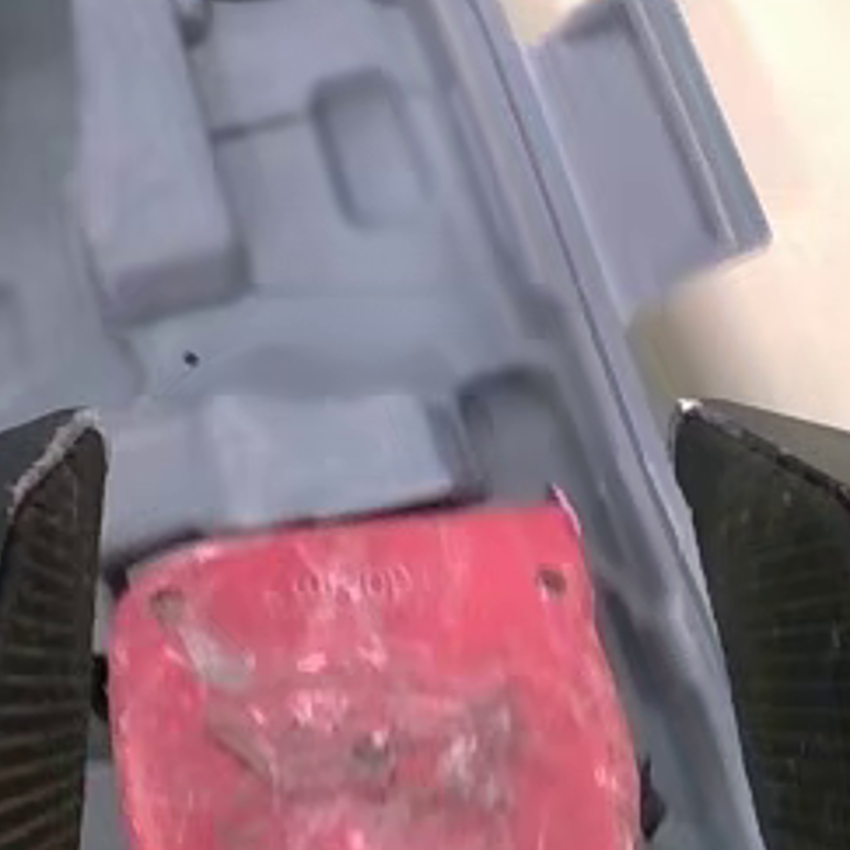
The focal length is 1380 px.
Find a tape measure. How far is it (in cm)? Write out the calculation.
Location: (372, 764)
Endpoints: (124, 815), (634, 752)
Apparent size = sqrt((634 - 124)^2 + (815 - 752)^2) = 514 px
Physical size ≈ 5.7 cm
Distance = focal length * physical size / apparent size = 1380 * 5.7 / 514 = 15.3 cm
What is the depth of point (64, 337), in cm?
18.4
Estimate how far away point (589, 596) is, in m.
0.163
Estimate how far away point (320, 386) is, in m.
0.180
